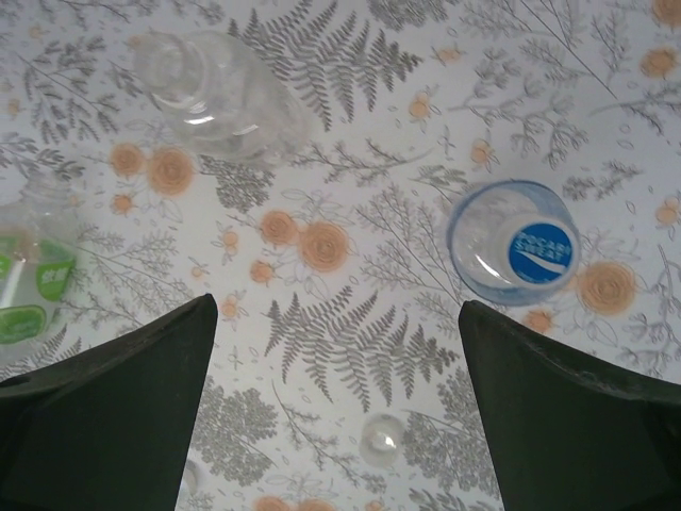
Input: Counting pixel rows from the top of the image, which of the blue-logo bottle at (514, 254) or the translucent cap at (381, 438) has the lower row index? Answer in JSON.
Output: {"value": "the blue-logo bottle"}
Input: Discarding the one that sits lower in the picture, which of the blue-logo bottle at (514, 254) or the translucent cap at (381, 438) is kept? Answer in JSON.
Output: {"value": "the blue-logo bottle"}
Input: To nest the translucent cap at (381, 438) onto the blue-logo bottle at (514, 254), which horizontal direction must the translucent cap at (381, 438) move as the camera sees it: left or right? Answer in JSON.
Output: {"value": "right"}
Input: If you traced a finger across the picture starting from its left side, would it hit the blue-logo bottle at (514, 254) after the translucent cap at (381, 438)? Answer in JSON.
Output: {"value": "yes"}
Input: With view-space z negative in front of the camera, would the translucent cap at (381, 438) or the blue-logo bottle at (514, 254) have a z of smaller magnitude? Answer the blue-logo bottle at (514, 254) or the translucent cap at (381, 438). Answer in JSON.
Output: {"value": "the blue-logo bottle"}
